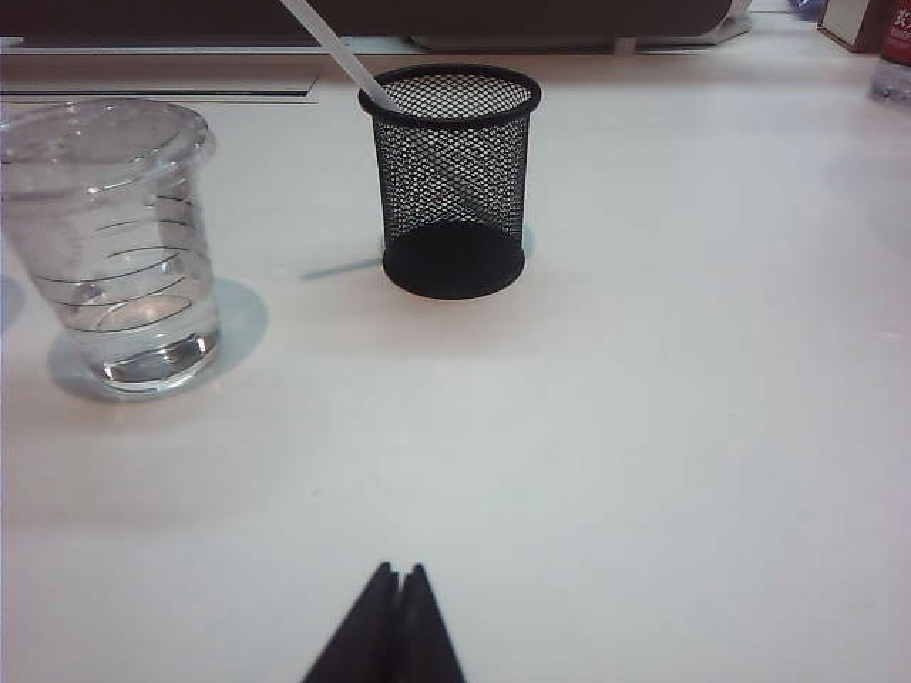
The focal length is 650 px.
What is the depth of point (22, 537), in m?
0.24
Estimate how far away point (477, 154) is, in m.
0.32
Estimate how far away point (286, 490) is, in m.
0.25
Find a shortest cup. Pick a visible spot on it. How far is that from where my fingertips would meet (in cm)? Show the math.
Where the fingertips would meet: at (403, 591), depth ≈ 9.6 cm
Shortest cup: at (116, 235), depth ≈ 24.3 cm
Forward = object depth - fingertip depth = 24.3 - 9.6 = 14.7 cm
Right of the fingertips ≈ -12.1 cm
Down from the fingertips ≈ -7.6 cm
Total distance = √(forward² + right² + down²) = √(14.7² + (-12.1)² + (-7.6)²) = 20.5 cm
